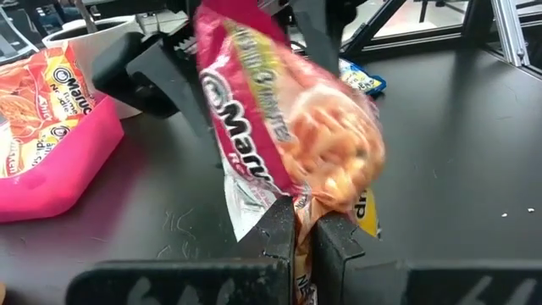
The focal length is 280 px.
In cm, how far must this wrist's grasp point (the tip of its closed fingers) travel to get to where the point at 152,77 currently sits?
11.0

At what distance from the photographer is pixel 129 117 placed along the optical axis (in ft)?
1.518

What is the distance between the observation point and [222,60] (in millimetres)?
103

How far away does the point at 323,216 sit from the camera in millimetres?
81

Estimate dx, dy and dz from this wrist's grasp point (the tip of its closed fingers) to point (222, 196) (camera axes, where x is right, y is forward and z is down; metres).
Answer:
(-0.063, 0.175, 0.023)

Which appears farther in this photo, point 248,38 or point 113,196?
point 113,196

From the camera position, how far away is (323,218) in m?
0.080

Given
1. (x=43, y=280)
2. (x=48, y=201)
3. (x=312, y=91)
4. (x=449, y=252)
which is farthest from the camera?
(x=48, y=201)

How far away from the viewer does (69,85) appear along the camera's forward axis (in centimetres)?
36.1

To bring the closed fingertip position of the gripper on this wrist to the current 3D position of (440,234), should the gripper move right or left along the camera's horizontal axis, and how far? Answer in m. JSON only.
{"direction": "right", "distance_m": 0.121}

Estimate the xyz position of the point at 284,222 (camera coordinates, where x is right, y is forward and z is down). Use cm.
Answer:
(0.3, 7.6, 1.9)

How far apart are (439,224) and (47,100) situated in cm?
47.2

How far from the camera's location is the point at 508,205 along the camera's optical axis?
0.224m

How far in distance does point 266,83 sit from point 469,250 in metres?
0.203

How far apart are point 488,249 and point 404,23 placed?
1.621ft

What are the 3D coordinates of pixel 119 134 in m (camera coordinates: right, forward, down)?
(-0.230, 0.408, -0.031)

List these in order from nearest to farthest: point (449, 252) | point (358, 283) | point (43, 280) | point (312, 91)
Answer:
point (358, 283) → point (312, 91) → point (449, 252) → point (43, 280)

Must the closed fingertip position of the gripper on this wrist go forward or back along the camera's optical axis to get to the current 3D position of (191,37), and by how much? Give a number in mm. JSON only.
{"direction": "forward", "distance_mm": 56}

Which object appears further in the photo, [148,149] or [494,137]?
[148,149]

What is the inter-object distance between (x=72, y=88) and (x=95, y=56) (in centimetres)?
5.6

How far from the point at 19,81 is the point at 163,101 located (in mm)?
292

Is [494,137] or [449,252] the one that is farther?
[494,137]

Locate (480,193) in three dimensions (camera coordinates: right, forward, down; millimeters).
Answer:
(181, 237, 34)

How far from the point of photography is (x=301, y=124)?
9.7cm

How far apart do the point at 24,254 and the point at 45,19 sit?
3961 millimetres

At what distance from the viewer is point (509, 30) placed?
0.414 m

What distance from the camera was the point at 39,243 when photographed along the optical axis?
0.271 m
